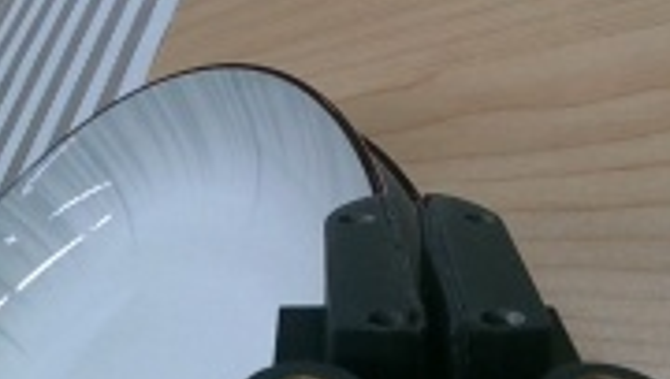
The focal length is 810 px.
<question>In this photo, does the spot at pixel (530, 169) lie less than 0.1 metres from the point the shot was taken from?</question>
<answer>No.</answer>
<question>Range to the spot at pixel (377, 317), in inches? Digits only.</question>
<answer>3.1</answer>
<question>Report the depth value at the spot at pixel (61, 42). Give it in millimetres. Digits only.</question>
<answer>373</answer>
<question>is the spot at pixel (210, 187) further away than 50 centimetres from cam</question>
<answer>No.</answer>
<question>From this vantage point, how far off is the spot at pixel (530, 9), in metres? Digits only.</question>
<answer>0.213</answer>
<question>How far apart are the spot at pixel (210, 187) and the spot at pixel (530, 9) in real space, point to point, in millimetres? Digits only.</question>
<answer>96</answer>
